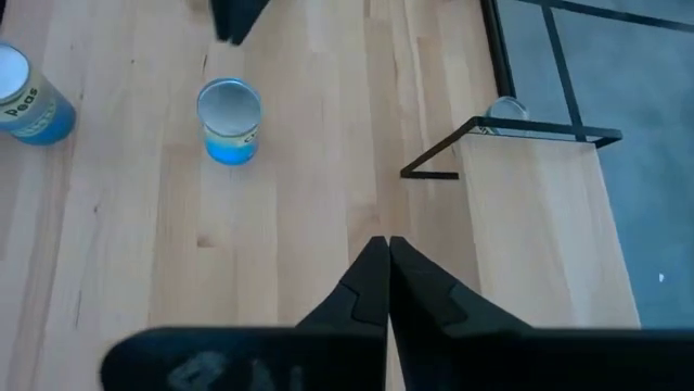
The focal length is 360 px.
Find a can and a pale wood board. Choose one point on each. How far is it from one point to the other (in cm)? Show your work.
Can: pixel (230, 106), depth: about 38.3 cm
Pale wood board: pixel (155, 238), depth: about 41.2 cm
Gap across the image: about 17.6 cm
Depth gap = 41.2 - 38.3 = 2.9 cm
Total distance = sqrt(gap across the image^2 + depth gap^2) = sqrt(17.6^2 + 2.9^2) = 17.8 cm
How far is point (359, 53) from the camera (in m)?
0.562
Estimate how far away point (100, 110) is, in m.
0.432
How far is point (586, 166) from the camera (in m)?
0.427
